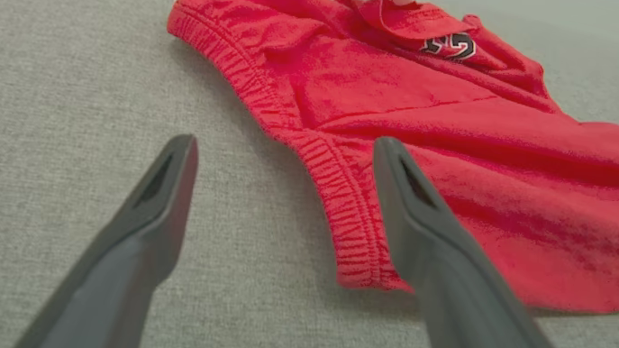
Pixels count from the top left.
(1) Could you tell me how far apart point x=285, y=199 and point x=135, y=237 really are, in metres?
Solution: ~0.130 m.
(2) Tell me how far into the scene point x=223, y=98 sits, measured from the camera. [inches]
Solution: ~9.2 in.
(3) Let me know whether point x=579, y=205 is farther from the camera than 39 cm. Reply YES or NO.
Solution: NO.
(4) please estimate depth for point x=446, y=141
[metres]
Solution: ~0.234 m.
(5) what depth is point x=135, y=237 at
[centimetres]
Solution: ~7.5 cm.
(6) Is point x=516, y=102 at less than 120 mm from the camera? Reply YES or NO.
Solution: NO.
